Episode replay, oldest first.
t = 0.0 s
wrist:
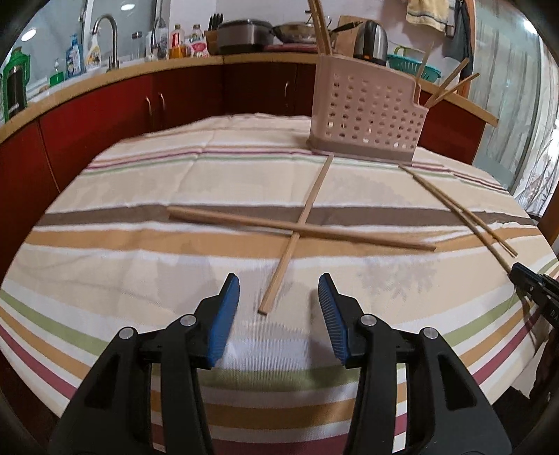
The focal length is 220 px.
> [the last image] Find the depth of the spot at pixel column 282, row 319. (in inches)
approx. 4.6 inches
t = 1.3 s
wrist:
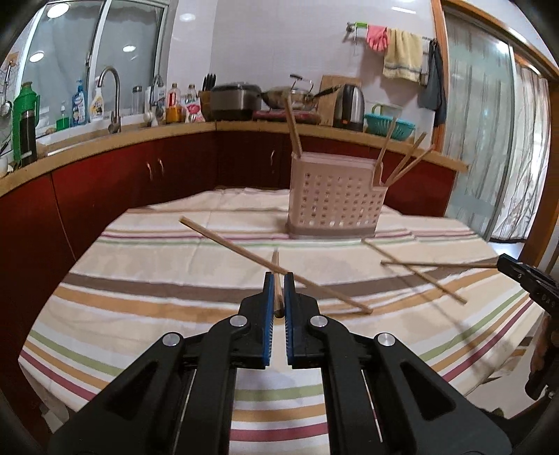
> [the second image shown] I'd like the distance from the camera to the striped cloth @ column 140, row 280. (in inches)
approx. 10.1 inches
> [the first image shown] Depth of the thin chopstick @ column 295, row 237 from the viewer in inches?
approx. 6.6 inches
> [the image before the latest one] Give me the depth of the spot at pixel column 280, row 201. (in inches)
approx. 7.9 inches
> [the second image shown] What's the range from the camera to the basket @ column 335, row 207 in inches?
approx. 14.4 inches
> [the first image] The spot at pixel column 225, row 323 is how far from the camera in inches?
approx. 3.4 inches
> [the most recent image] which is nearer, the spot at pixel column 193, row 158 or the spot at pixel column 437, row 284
the spot at pixel column 437, row 284
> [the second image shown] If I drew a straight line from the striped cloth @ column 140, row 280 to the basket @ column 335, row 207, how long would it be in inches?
approx. 13.3 inches
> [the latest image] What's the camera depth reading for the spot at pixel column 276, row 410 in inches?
approx. 5.4 inches
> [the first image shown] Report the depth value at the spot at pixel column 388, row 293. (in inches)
approx. 5.2 inches
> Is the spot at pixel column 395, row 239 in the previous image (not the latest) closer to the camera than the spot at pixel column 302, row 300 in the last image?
no
